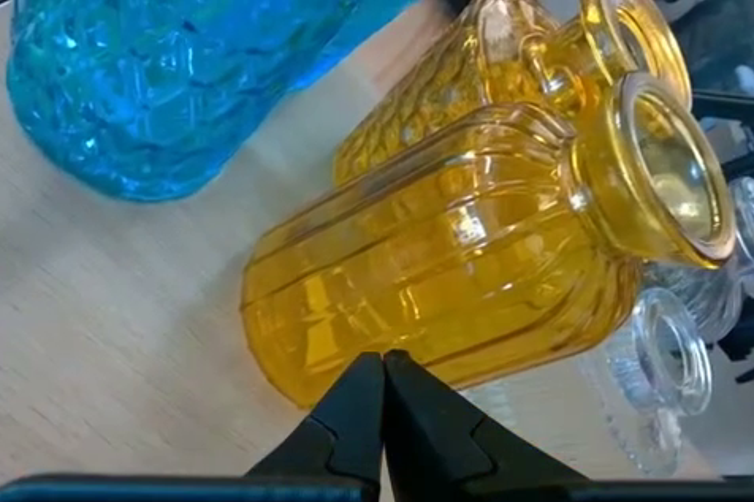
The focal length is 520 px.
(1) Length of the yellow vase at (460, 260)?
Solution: About 118 mm
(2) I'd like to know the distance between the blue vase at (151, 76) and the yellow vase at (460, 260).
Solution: About 79 mm
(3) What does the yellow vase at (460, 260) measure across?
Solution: About 54 mm
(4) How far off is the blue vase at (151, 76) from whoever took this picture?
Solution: About 113 mm
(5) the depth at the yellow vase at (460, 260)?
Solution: About 105 mm
